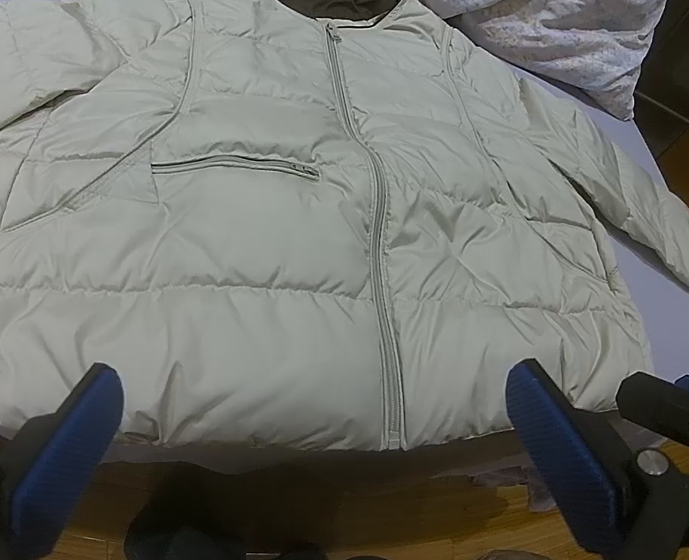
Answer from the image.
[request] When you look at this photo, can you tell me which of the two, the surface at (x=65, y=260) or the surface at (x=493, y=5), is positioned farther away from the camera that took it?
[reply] The surface at (x=493, y=5)
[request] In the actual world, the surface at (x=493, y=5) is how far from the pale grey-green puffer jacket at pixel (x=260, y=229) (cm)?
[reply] 49.8 centimetres
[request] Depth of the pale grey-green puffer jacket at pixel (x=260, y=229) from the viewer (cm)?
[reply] 28.7 centimetres
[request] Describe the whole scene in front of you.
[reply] A pale quilted puffer jacket lies spread out with its front facing up and its main zip closed, on a light-coloured surface with a patterned, pillow-like item at the top right. My two blue-and-black gripper fingers reach in from the lower left and right. Below the surface there is a wooden floor with some dark shapes on it.
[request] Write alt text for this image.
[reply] A pale puffer jacket laid flat, with two blue-and-black gripper fingers near its hem.
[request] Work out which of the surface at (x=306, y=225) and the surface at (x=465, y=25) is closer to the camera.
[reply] The surface at (x=306, y=225)
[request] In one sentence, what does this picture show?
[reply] It shows my open gripper at the bottom edge of a light-coloured, zipped-up padded jacket spread out on a pale surface.
